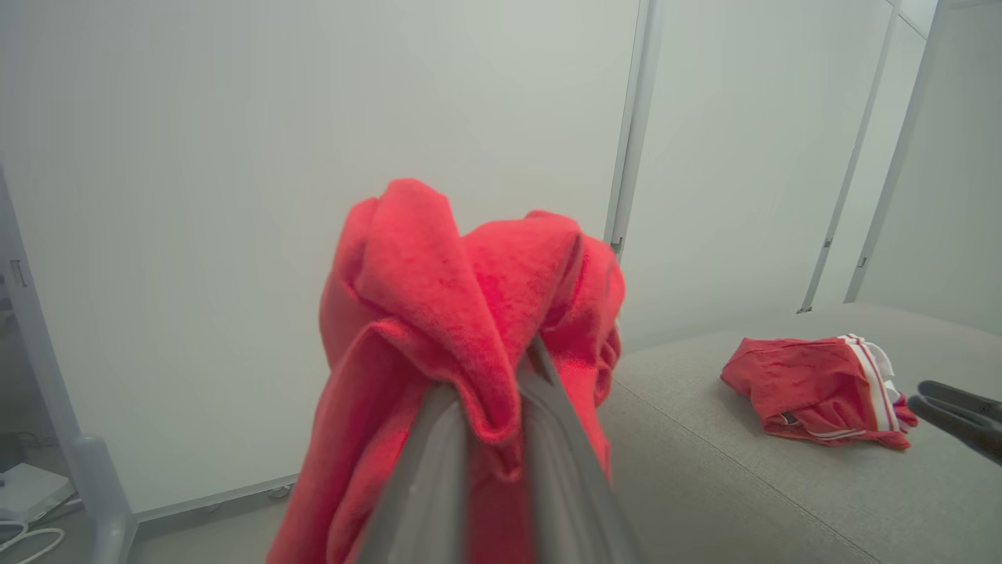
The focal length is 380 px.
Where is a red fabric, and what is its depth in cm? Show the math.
Position in the image: (809, 381)
Edge pixels: (817, 442), (822, 339)
Size in the image = sqrt((822 - 817)^2 + (442 - 339)^2) = 103 px
True size: about 12.3 cm
Distance from the camera = focal length * true size / size in the image = 380 * 12.3 / 103 = 45.4 cm
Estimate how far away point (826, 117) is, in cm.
113.2
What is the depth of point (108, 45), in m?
0.412
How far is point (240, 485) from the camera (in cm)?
66.1
